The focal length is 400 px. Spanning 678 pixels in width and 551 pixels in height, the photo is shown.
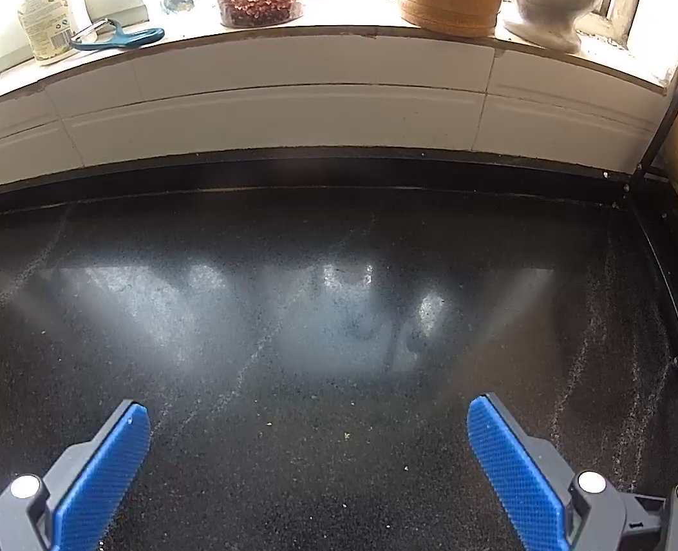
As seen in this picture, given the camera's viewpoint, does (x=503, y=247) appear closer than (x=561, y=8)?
No

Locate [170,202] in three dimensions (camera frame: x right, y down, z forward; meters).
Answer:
(-0.185, -0.083, 0.407)

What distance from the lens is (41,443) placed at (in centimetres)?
25.4

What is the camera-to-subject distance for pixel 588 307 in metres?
0.333

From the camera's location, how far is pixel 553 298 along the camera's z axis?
1.113 ft

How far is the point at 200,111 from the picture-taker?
1.146 feet

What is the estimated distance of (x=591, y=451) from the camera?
25.8 centimetres

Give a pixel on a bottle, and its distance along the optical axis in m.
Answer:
(45,22), 0.257 m

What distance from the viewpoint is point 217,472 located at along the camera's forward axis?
0.256 m

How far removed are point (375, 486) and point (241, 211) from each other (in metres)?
0.287

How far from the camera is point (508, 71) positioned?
1.011ft

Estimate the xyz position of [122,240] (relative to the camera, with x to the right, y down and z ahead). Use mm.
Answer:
(-230, -40, 379)

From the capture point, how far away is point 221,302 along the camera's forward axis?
0.337m

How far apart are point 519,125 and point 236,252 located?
0.312 meters

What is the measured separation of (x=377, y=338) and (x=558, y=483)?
25.0 cm

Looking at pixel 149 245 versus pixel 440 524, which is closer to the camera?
pixel 440 524

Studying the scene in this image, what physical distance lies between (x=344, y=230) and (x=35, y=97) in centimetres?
36.9

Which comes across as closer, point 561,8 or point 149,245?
point 561,8
